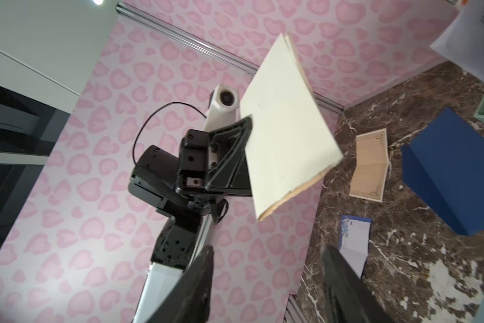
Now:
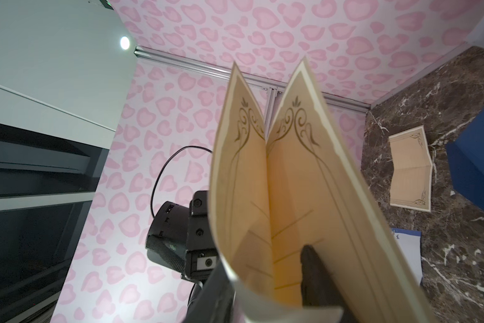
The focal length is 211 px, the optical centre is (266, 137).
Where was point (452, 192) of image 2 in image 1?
[401, 186]
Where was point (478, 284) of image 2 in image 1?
[409, 260]
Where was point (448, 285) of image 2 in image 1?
[386, 262]
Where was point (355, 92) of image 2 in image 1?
[332, 92]
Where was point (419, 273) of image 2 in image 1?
[365, 253]
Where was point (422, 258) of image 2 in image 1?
[369, 241]
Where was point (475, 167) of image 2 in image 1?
[421, 166]
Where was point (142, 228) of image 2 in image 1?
[103, 193]
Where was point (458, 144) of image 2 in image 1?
[411, 146]
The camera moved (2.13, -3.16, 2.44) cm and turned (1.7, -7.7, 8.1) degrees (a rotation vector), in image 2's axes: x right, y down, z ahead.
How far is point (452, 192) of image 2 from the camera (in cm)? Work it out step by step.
Match in image 1: (401, 186)
Lens distortion: small
Corrected for the turn = (401, 186) rotated by (-1.7, 7.7, -8.1) degrees = (453, 174)
Shift in y = 174 - 192 = -18 px
Pixels from centre = 174 - 137 = 37 px
Depth = (focal length × move down - pixels from centre × move ahead) / shift = (211 × (-3.16) - 37 × 2.44) / (-18) = (-666.76 - 90.28) / (-18) = -757.04 / (-18) = 42.1 cm
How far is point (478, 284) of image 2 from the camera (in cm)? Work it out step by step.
Match in image 1: (409, 260)
Lens distortion: small, but non-square pixels can throw off triangulation
Depth ≈ 34.7 cm
